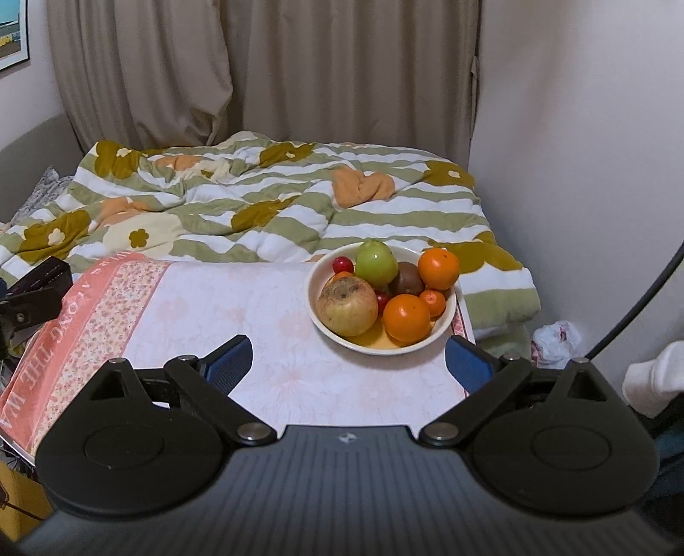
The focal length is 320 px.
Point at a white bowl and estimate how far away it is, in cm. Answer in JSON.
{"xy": [321, 273], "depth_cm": 45.0}
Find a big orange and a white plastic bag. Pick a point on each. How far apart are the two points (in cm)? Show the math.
Big orange: at (407, 313), depth ≈ 36.5 cm
White plastic bag: at (556, 342), depth ≈ 67.3 cm
Offset across the image ≈ 49.2 cm
Depth offset = 67.3 − 36.5 = 30.8 cm
Distance = √(offset across the image² + depth offset²) = √(49.2² + 30.8²) = 58.0 cm
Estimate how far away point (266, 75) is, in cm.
122.4
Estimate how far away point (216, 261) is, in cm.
78.8
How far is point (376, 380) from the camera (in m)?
0.35
